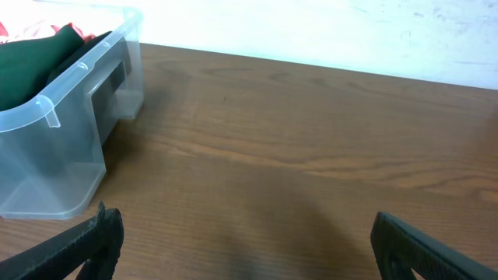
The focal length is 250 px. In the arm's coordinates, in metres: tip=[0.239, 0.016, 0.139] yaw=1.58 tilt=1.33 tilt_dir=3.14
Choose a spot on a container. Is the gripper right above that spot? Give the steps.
Container: at (35, 131)
Going straight down, the gripper lands: below the picture
Error right in the picture ≈ -0.156 m
Error up in the picture ≈ 0.095 m
Picture right, in the arm's axes = (cos(yaw), sin(yaw)) = (cos(1.58), sin(1.58)) = (-0.009, 1.000)
Picture up, in the arm's axes = (-sin(yaw), cos(yaw)) = (-1.000, -0.009)
Move = error right · picture right + error up · picture up = -0.156 · (-0.009, 1.000) + 0.095 · (-1.000, -0.009) = (-0.094, -0.157) m
Goal = tip + move = (0.239, 0.016) + (-0.094, -0.157) = (0.145, -0.141) m
Length of the move = √((-0.094)² + (-0.157)²) = 0.183 m
Lined up (within 0.02 m)? 0.183 ≥ 0.02, so no
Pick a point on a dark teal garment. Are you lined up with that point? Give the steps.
Dark teal garment: at (33, 57)
Going straight down, the gripper lands: below the picture
Error right in the picture ≈ -0.203 m
Error up in the picture ≈ 0.181 m
Picture right, in the arm's axes = (cos(yaw), sin(yaw)) = (cos(1.58), sin(1.58)) = (-0.009, 1.000)
Picture up, in the arm's axes = (-sin(yaw), cos(yaw)) = (-1.000, -0.009)
Move = error right · picture right + error up · picture up = -0.203 · (-0.009, 1.000) + 0.181 · (-1.000, -0.009) = (-0.179, -0.205) m
Goal = tip + move = (0.239, 0.016) + (-0.179, -0.205) = (0.060, -0.189) m
Length of the move = √((-0.179)² + (-0.205)²) = 0.272 m
Lined up (within 0.02 m)? 0.272 ≥ 0.02, so no
